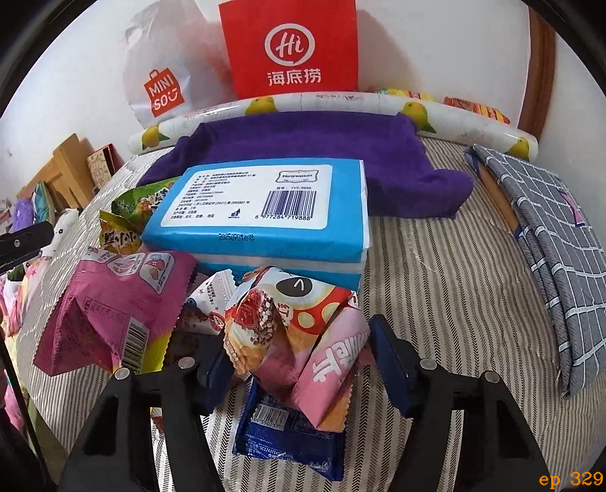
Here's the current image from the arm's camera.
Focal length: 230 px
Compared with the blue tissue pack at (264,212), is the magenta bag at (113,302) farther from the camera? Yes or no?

No

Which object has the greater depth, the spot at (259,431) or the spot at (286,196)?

The spot at (286,196)

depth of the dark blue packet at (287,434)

93 mm

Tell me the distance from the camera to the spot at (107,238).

156 mm

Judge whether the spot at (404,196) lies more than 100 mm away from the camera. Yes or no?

Yes

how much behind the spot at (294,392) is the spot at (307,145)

216 mm

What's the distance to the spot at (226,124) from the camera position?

333 mm

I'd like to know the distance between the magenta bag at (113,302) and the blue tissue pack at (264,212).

98 mm

